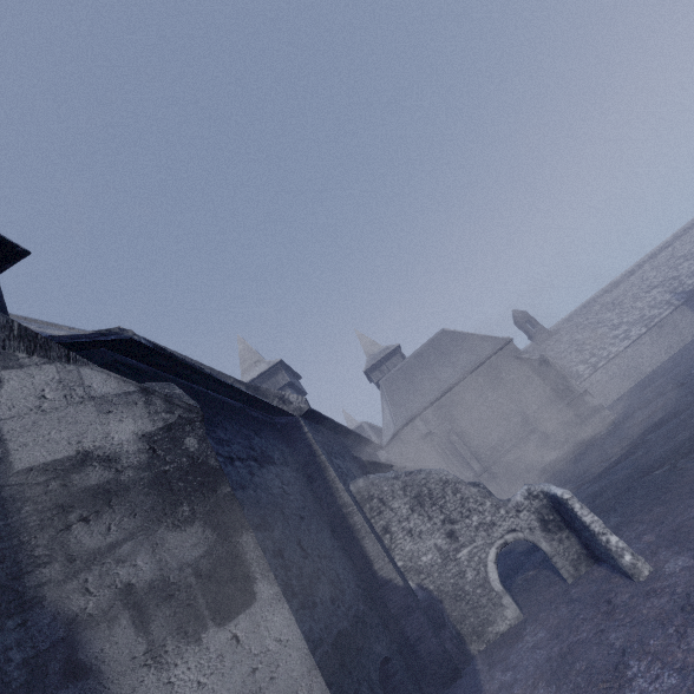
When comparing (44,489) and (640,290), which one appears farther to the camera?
(640,290)

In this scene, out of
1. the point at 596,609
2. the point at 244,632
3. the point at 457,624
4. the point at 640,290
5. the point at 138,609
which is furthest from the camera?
the point at 640,290

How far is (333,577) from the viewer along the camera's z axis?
748cm

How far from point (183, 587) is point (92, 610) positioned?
0.49m

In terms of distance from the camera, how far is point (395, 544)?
31.8 ft

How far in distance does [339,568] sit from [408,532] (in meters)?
2.34

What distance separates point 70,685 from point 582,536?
30.7 feet

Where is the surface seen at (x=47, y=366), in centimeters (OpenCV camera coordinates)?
(-239, 16, 310)

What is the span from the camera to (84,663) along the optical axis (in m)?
2.10

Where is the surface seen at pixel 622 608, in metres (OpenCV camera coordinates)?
(4.63, 4.38, 6.27)

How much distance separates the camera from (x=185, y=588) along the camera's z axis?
2.53 metres

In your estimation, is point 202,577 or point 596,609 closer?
point 202,577

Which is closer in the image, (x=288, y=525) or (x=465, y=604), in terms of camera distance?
(x=288, y=525)

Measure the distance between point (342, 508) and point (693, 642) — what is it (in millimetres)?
6773

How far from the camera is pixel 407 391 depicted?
93.7 ft

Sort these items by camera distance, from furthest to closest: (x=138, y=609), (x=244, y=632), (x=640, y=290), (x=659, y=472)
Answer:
(x=640, y=290), (x=659, y=472), (x=244, y=632), (x=138, y=609)

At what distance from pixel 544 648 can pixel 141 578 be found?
7.71 meters

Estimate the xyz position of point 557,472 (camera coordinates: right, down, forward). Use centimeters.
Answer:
(1196, 712, 2114)

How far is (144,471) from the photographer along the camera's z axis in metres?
2.91

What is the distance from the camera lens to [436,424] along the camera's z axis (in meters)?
25.9

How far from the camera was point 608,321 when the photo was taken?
37334 mm

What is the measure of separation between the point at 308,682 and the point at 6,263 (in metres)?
4.89

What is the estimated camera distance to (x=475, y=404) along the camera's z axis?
2523 centimetres
